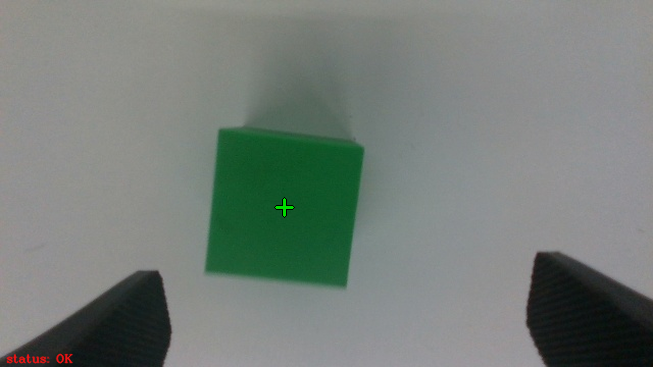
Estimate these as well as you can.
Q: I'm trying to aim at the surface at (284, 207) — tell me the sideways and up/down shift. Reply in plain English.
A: Correction is 19 mm left and 6 mm up.
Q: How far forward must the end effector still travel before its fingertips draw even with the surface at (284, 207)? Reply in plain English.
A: That'd be 43 mm.
